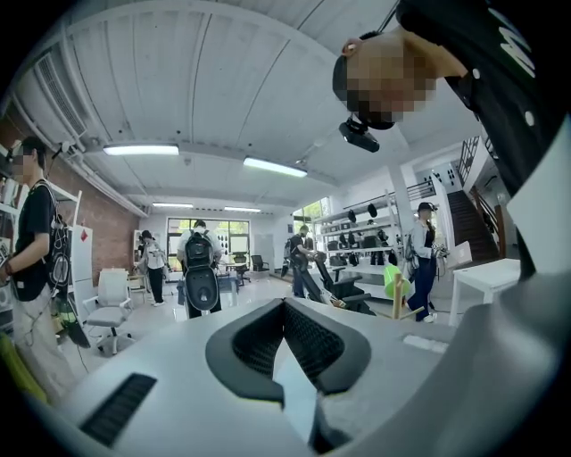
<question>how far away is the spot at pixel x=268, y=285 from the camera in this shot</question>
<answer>The depth is 4337 millimetres.</answer>
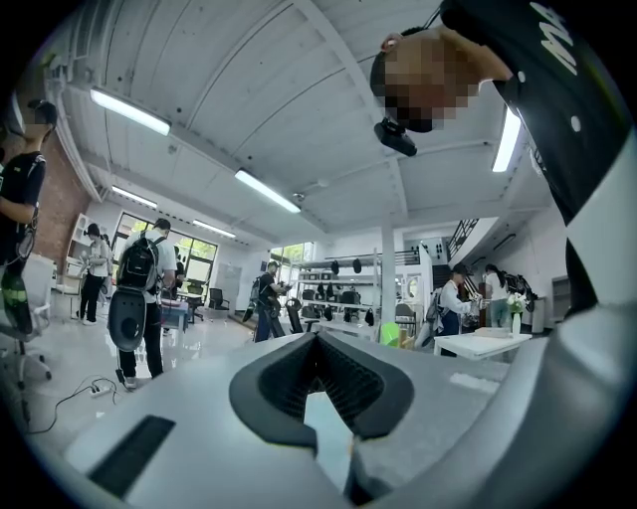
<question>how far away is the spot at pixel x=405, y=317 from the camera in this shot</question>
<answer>The depth is 2814 millimetres.</answer>
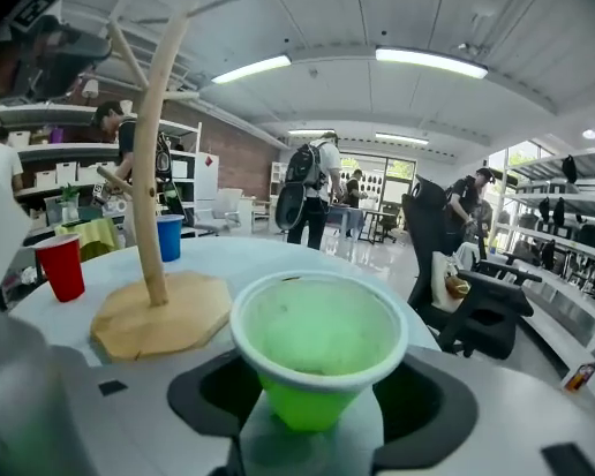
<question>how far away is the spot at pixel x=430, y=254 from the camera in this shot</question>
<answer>The depth is 725 millimetres.</answer>
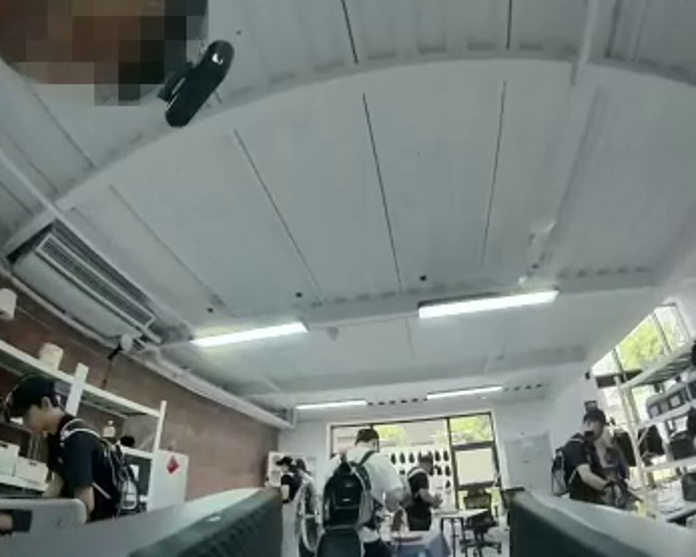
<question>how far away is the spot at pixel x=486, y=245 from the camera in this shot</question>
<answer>The depth is 2319 millimetres.</answer>
